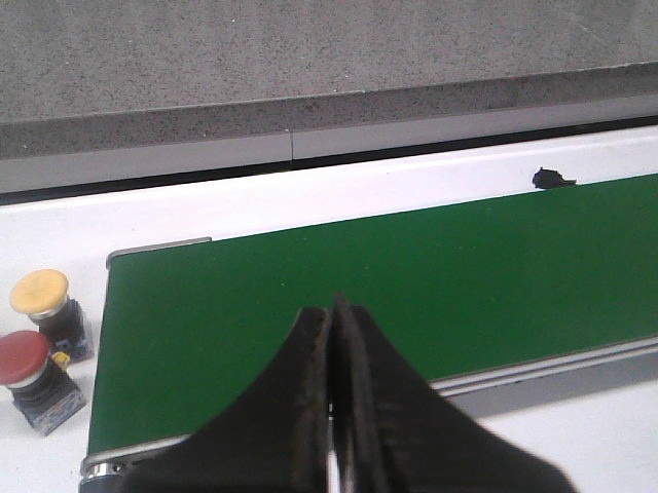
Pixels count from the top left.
**Question:** How do the green conveyor belt at (411, 278) and pixel (550, 156) compare, which is closer to the camera?
**Answer:** the green conveyor belt at (411, 278)

**Question:** From the camera's point of view, which is nearer: pixel (559, 119) or pixel (243, 434)?
**Answer:** pixel (243, 434)

**Question:** Next, the distance between the green conveyor belt at (411, 278) and pixel (38, 130).
**Answer:** 37.0 centimeters

**Question:** Does the camera see pixel (543, 451) from a shorter distance than pixel (38, 130)? True or false?
**Answer:** true

**Question:** Estimate the distance between the camera and pixel (246, 116).
**Answer:** 50.4 centimeters

**Question:** Please give distance of pixel (559, 119) from pixel (243, 434).
**Answer:** 62.3 centimeters

